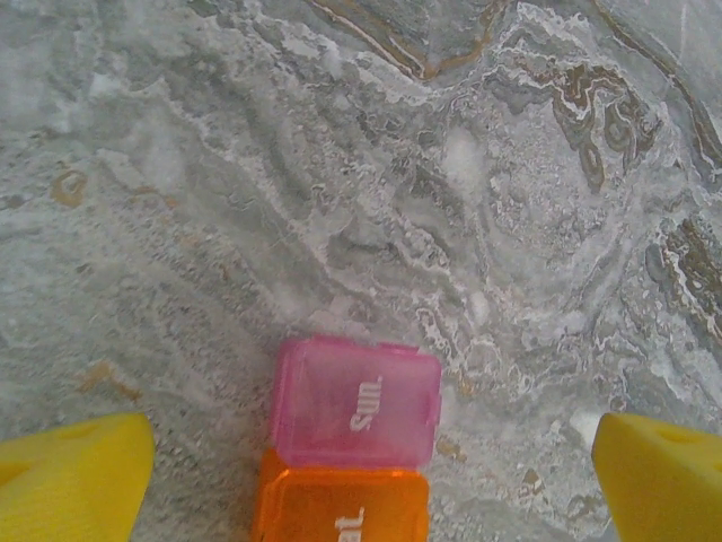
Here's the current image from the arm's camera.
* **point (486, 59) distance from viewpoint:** 151 mm
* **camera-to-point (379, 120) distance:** 136 mm
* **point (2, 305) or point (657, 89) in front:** Point (2, 305)
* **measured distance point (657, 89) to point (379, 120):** 127 mm
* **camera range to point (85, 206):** 107 mm
